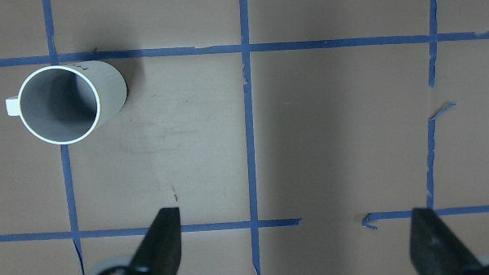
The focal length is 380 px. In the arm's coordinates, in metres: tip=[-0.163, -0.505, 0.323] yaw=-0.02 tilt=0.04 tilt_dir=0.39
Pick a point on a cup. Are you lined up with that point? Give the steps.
Cup: pixel (62, 102)
Where the gripper would land: (265, 101)
Gap right in the picture ≈ -0.248 m
Gap up in the picture ≈ 0.008 m
Picture right, in the arm's axes = (cos(yaw), sin(yaw)) = (cos(-0.02), sin(-0.02)) = (1.000, -0.020)
Picture up, in the arm's axes = (-sin(yaw), cos(yaw)) = (0.020, 1.000)
Move = gap right * picture right + gap up * picture up = -0.248 * (1.000, -0.020) + 0.008 * (0.020, 1.000) = (-0.248, 0.013) m
Target = tip + move = (-0.163, -0.505) + (-0.248, 0.013) = (-0.411, -0.492) m
Length of the move = sqrt((-0.248)^2 + 0.013^2) = 0.248 m
Lined up (within 0.02 m)? 0.248 >= 0.02, so no
